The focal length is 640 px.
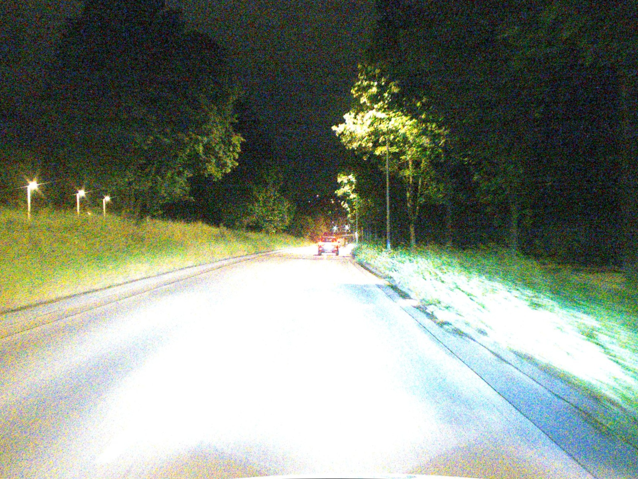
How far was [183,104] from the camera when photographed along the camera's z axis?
2696cm

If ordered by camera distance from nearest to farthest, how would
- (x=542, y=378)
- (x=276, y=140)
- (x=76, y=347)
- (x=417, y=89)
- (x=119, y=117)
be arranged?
(x=542, y=378) → (x=76, y=347) → (x=417, y=89) → (x=119, y=117) → (x=276, y=140)

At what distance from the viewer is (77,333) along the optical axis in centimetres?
974

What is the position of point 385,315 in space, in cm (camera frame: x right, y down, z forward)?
(131, 142, 1269)

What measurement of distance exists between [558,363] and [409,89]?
648 inches

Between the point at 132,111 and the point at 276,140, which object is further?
the point at 276,140

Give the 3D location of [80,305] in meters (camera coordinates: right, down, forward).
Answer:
(-5.01, 1.32, 13.65)

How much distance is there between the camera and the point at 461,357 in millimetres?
8224

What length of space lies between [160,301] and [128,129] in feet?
40.2

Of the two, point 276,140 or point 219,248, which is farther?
point 276,140

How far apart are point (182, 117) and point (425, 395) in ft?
73.6

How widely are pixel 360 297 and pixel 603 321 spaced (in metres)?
10.2

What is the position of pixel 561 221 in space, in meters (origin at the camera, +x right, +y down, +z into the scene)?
(12.63, -0.90, 33.27)

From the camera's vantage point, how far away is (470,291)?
11.5 m

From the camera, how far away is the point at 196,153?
26529 millimetres

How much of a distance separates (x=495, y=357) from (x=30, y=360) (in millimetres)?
5705

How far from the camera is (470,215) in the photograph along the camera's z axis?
42.1 metres

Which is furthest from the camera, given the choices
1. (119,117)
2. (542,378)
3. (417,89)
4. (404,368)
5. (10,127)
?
(10,127)

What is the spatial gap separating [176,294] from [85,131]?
1222 centimetres

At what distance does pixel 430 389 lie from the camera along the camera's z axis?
646cm

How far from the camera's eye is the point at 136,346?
8.75 meters

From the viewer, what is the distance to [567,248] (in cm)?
2775
